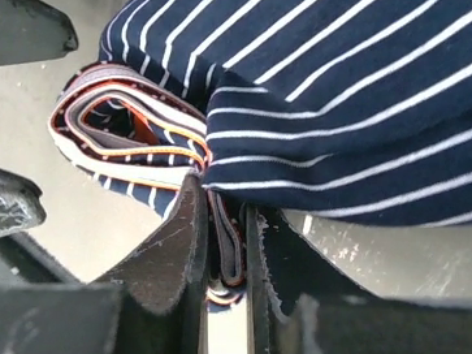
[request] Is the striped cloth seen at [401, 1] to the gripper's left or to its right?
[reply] right
